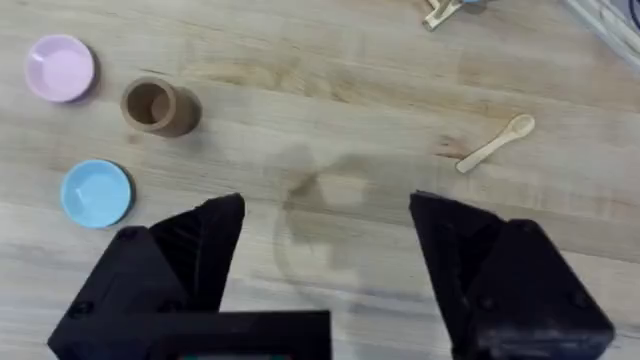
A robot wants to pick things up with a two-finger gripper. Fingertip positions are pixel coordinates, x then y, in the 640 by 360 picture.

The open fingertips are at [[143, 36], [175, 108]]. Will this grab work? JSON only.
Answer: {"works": false, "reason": "finger_hits_object"}

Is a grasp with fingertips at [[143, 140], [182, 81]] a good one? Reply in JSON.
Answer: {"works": true}

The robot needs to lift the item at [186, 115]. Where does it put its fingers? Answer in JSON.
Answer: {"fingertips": [[146, 142], [177, 78]]}

